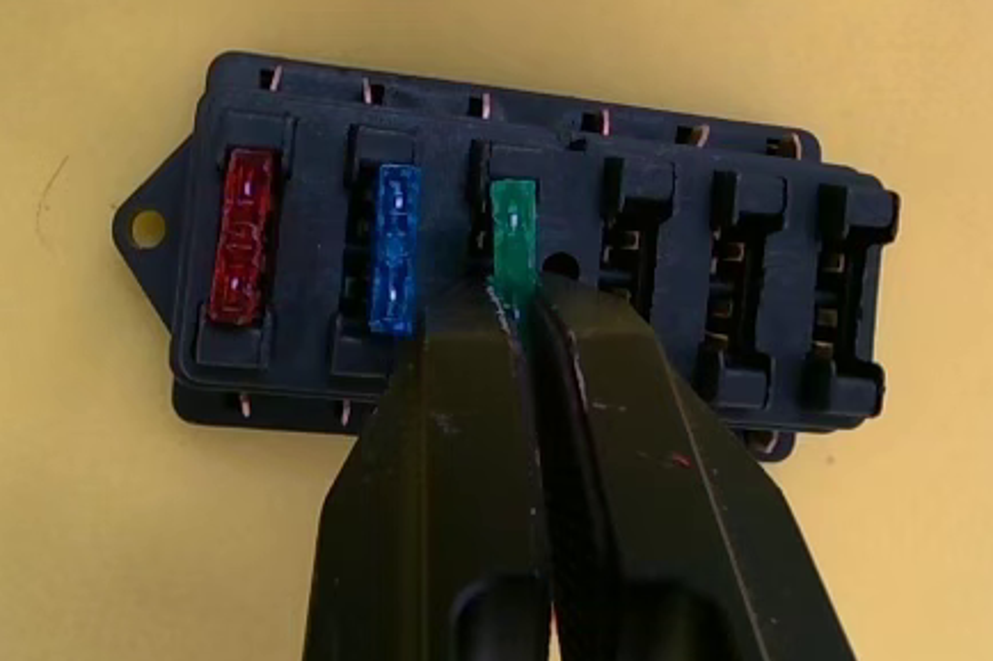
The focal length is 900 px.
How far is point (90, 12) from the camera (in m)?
0.126
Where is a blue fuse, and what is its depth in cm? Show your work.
Pixel: (396, 195)
Edges: (391, 335), (397, 165)
Span in the image = √((397 - 391)² + (335 - 165)²) = 170 px
Real span ≈ 2.0 cm
Distance from the camera = focal length × real span / span in the image = 900 × 2.0 / 170 = 10.6 cm
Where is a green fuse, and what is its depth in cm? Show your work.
Pixel: (513, 197)
Edges: (513, 179), (516, 307)
Span in the image = √((516 - 513)² + (307 - 179)²) = 128 px
Real span ≈ 1.5 cm
Distance from the camera = focal length × real span / span in the image = 900 × 1.5 / 128 = 10.5 cm
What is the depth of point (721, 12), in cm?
14.4
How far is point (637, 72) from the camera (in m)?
0.141
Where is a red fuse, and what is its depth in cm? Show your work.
Pixel: (248, 186)
Edges: (233, 326), (251, 150)
Span in the image = √((251 - 233)² + (326 - 150)²) = 177 px
Real span ≈ 2.0 cm
Distance from the camera = focal length × real span / span in the image = 900 × 2.0 / 177 = 10.2 cm
